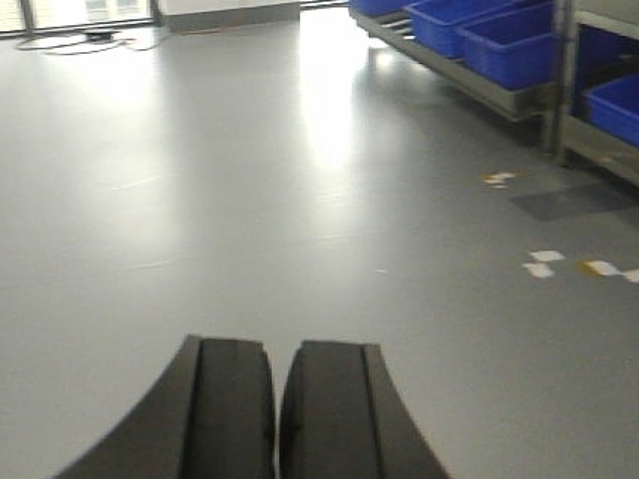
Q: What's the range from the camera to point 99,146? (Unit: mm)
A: Maybe 2840 millimetres.
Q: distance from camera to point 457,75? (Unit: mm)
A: The camera is 2785 millimetres from point 457,75.
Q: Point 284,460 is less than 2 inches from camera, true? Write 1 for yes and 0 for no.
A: 0
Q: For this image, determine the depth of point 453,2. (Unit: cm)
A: 306.0 centimetres from the camera.
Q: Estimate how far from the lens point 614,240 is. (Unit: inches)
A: The camera is 77.9 inches from point 614,240.
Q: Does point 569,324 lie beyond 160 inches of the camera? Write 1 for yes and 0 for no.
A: 0
